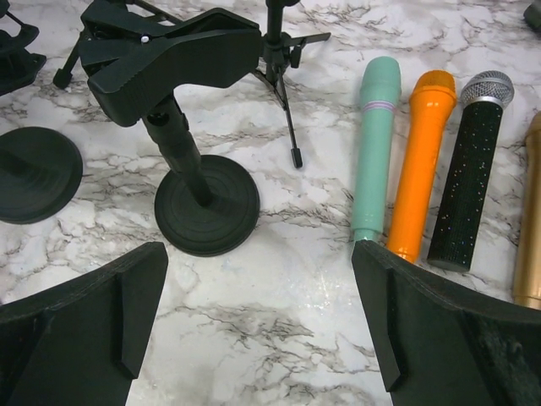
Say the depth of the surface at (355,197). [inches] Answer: 13.7 inches.
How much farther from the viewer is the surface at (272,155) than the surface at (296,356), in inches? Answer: 2.5 inches.
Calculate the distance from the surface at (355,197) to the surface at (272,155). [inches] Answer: 4.1 inches.
